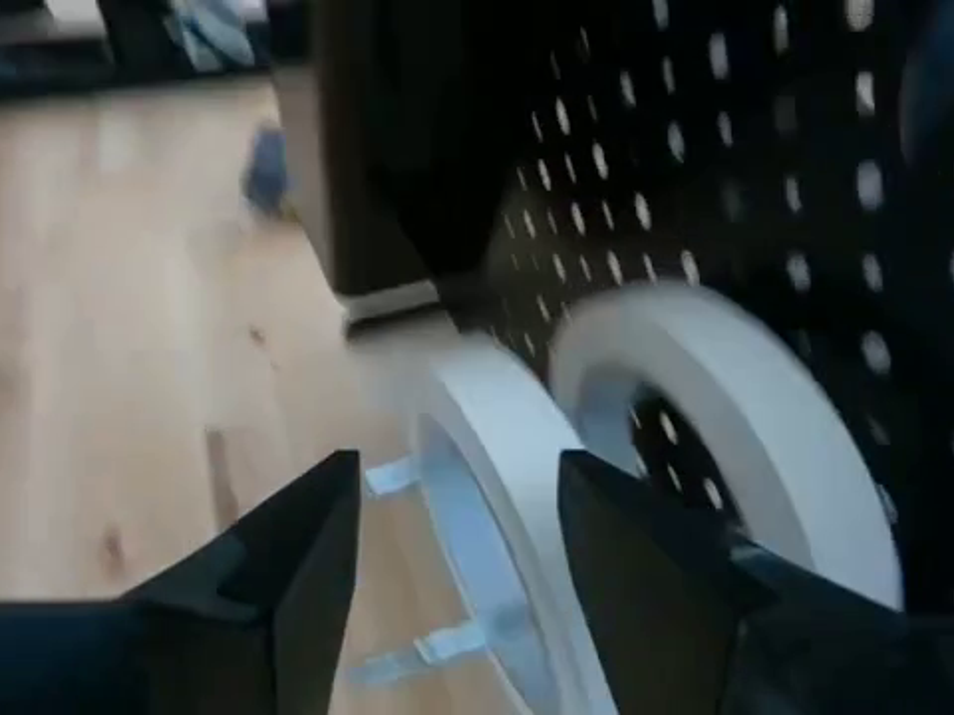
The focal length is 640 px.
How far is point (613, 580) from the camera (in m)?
0.08
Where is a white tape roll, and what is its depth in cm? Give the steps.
Pixel: (664, 336)
Edges: (565, 325), (878, 494)
Span in pixels = √((878 - 565)² + (494 - 325)²) = 356 px
Actual span ≈ 8.6 cm
Distance from the camera = focal length × actual span / span in pixels = 640 × 8.6 / 356 = 15.5 cm
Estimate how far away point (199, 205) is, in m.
0.45
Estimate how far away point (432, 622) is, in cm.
30.4
